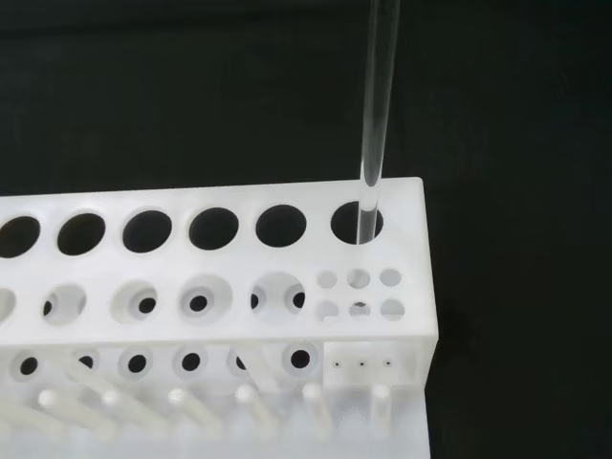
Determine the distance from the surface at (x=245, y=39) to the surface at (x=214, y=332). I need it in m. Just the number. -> 0.268
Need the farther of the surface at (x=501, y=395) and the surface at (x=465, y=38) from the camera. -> surface at (x=465, y=38)
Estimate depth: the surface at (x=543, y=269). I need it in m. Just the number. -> 0.318
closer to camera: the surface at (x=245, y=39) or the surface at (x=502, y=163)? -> surface at (x=502, y=163)
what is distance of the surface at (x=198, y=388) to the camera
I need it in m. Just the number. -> 0.296
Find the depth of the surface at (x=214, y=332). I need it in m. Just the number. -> 0.223
